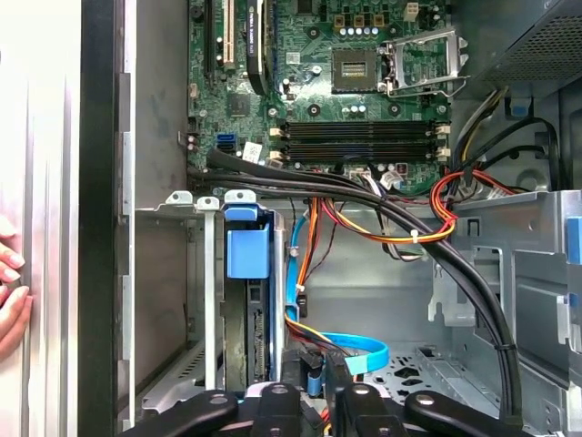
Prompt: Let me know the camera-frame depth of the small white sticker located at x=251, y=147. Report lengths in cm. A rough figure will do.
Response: It's about 27 centimetres away.

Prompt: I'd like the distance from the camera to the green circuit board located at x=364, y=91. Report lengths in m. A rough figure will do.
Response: Roughly 0.34 metres from the viewpoint.

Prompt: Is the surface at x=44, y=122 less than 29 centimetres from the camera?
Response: No.

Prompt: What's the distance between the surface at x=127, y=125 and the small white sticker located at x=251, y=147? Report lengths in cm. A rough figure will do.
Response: Around 10 centimetres.

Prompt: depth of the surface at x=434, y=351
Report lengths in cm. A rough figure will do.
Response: Close to 34 centimetres.

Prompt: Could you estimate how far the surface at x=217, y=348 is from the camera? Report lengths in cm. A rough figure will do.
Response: Looks like 21 centimetres.

